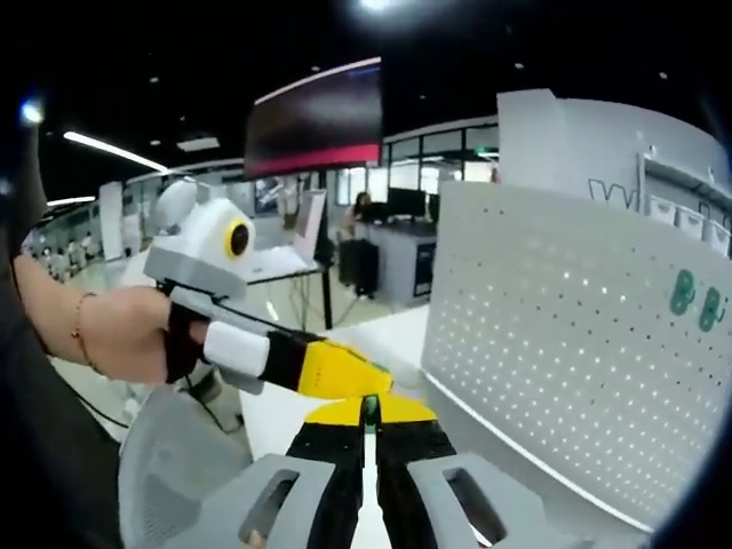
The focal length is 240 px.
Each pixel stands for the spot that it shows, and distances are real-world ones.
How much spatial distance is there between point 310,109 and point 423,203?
2639 mm

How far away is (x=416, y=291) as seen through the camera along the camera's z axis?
259.5cm

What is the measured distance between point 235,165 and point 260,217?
179.2 cm

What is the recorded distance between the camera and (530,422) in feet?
0.84

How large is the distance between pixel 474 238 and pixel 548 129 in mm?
2739

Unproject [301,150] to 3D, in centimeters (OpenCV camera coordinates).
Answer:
(-21.3, -40.9, 64.5)

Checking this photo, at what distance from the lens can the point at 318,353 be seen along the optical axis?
0.11 m

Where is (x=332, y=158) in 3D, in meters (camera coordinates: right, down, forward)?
(-0.107, -0.350, 0.611)

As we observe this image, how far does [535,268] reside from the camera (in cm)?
24.3

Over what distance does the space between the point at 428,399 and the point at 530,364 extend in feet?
0.69

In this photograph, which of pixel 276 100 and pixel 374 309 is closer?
pixel 276 100

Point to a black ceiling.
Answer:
[137,46]

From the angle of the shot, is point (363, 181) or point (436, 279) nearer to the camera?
point (436, 279)

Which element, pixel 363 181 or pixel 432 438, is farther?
pixel 363 181

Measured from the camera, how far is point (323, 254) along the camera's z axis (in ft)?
3.04

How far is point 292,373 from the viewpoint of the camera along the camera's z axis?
0.353ft

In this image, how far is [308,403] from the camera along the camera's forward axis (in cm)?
38.8

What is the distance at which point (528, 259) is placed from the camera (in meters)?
0.25
